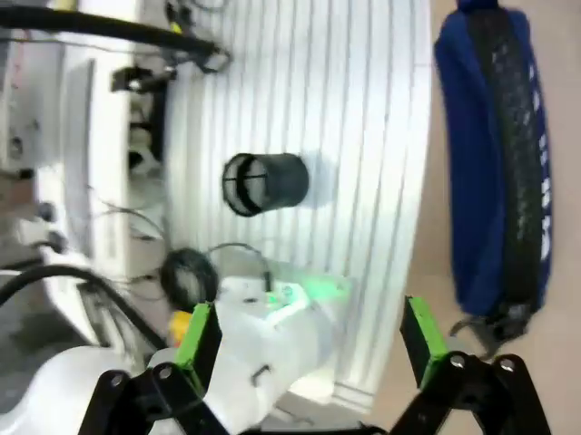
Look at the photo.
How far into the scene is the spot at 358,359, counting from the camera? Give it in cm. 47.3 cm
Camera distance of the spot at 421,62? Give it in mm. 360 mm
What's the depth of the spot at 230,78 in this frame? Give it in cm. 51.4 cm
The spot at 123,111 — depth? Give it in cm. 52.0 cm
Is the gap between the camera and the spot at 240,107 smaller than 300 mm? no
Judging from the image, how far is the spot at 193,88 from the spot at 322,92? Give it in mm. 264 mm
